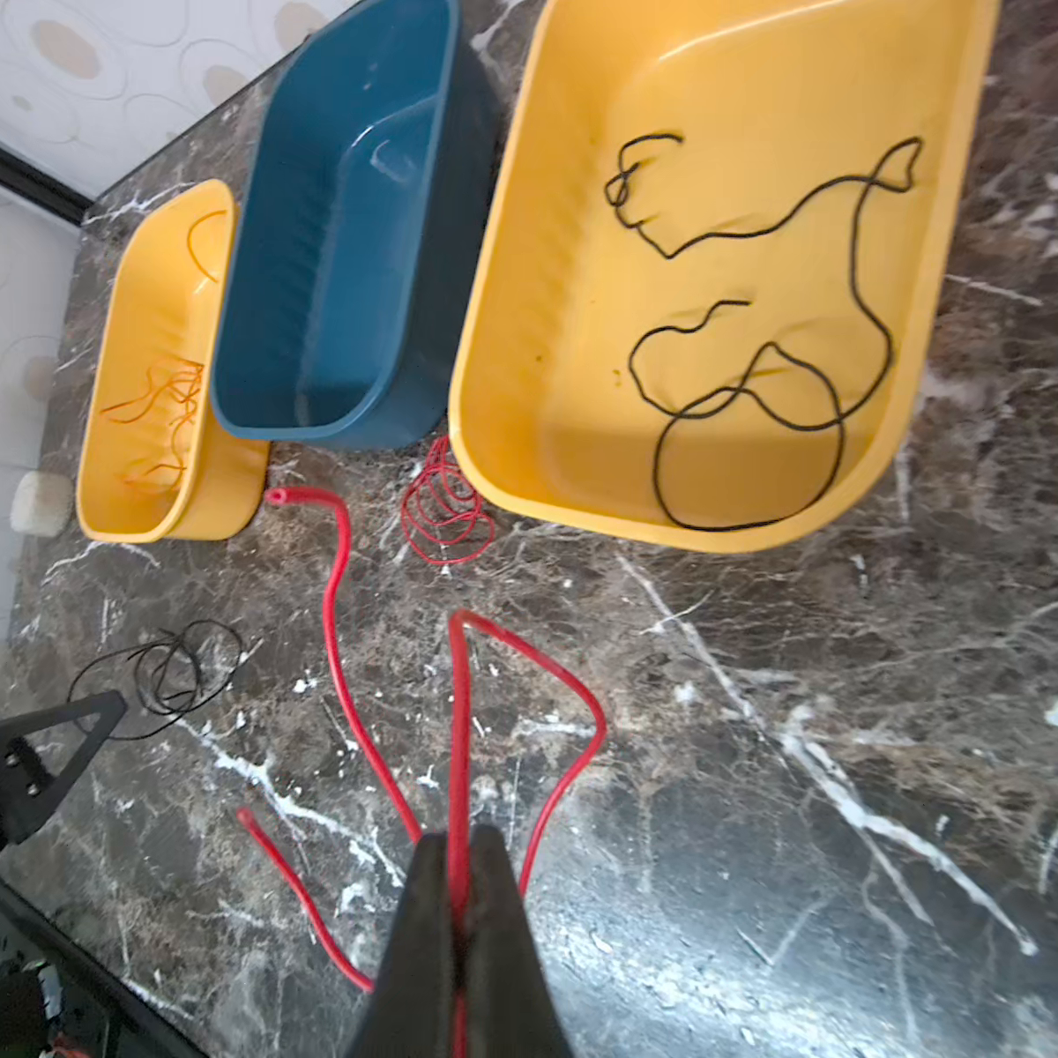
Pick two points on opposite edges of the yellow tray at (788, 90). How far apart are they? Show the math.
True size ≈ 16.7 cm
Edge pixels: (493, 202), (937, 295)
Apparent size = √((937 - 493)² + (295 - 202)²) = 454 px
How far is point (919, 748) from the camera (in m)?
0.199
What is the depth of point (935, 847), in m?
0.193
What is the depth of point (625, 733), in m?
0.256
